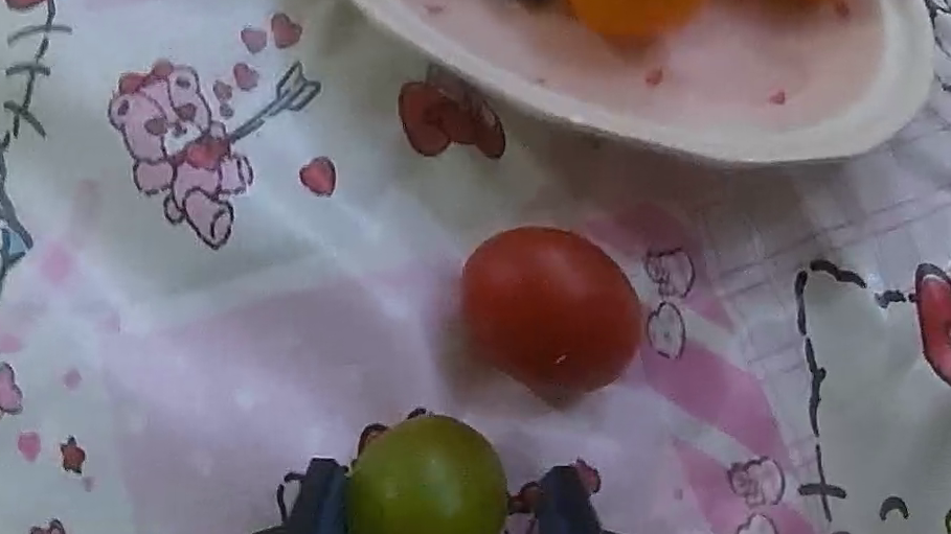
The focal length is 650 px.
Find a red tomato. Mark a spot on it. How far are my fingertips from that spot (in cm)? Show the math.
Where the fingertips would meet: pixel (438, 486), depth ~ 13.1 cm
Red tomato: pixel (549, 310), depth ~ 12.3 cm
Forward = object depth - fingertip depth = 12.3 - 13.1 = -0.8 cm
Right of the fingertips ~ 2.1 cm
Down from the fingertips ~ -3.6 cm
Total distance = sqrt(forward**2 + right**2 + down**2) = sqrt((-0.8)**2 + 2.1**2 + (-3.6)**2) = 4.2 cm
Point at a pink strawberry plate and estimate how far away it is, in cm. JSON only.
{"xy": [759, 79], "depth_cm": 15.9}
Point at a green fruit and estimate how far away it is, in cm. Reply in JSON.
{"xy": [427, 489], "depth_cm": 11.3}
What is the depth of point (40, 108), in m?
0.133
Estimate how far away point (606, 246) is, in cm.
15.0
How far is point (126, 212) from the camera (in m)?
0.133
